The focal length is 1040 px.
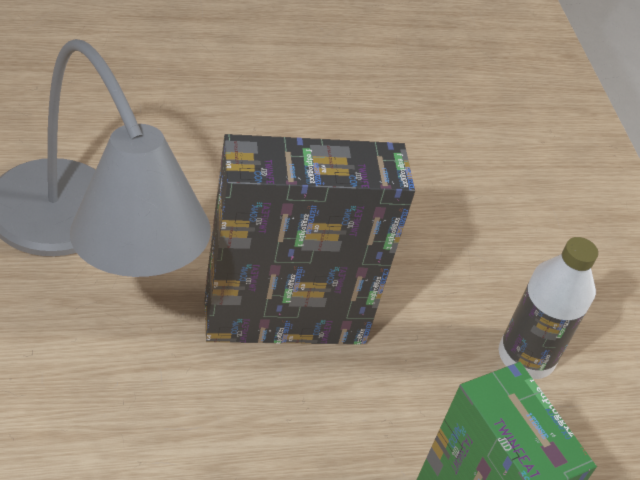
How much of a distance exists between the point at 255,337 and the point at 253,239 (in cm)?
14.3

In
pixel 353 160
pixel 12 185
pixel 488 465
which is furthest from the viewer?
pixel 12 185

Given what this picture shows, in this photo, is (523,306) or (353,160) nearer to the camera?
(353,160)

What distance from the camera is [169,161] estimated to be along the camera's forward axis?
2.597 ft

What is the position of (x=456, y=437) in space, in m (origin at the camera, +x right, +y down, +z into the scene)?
(0.108, 0.156, 0.824)

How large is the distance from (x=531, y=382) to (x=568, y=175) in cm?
50.2

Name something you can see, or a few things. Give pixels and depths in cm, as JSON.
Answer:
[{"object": "box", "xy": [303, 238], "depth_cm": 90.6}]

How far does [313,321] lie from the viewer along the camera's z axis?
3.273ft

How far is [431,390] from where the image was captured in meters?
1.011

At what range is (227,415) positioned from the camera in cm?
95.6

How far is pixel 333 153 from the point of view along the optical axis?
0.889 meters

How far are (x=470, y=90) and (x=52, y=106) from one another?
58.2 cm

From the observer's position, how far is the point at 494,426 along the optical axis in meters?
0.776

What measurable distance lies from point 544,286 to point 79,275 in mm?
452

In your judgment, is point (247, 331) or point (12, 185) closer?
point (247, 331)

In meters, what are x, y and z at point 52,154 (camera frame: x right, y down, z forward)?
(-0.260, -0.083, 1.016)

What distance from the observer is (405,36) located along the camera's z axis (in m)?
1.390

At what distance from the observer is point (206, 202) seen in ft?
3.707
